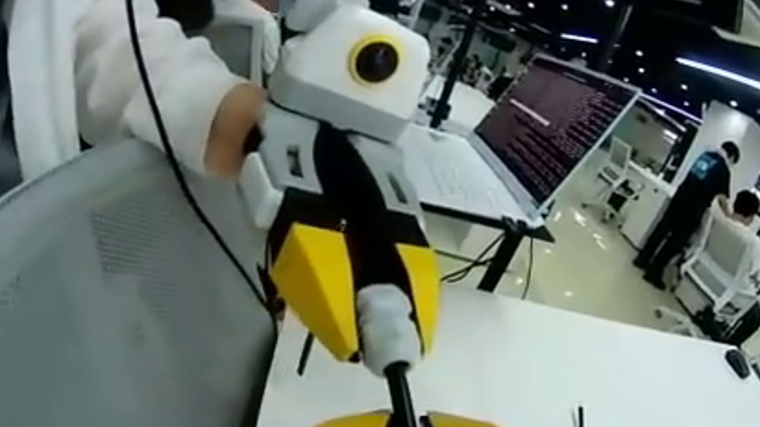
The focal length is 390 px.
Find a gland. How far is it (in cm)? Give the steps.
Pixel: (387, 329)
Opposite edges: (358, 332), (415, 327)
Size in pixels = sqrt((415 - 358)^2 + (332 - 327)^2) = 57 px
Real size ≈ 1.9 cm
Distance = focal length * real size / size in pixels = 390 * 1.9 / 57 = 13.0 cm
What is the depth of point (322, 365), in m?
0.399
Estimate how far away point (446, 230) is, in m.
2.194
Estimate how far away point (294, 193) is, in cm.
14.3
